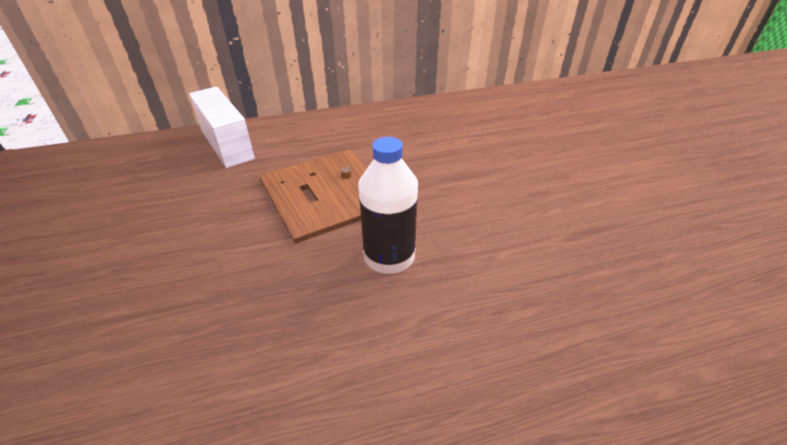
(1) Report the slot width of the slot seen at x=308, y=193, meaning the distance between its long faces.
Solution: approx. 14mm
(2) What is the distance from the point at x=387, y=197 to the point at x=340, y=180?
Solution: approx. 216mm
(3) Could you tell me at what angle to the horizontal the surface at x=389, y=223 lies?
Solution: approx. 90°
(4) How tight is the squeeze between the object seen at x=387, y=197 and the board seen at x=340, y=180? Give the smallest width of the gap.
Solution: approx. 44mm
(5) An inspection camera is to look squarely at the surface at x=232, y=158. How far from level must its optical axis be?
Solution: approx. 0°
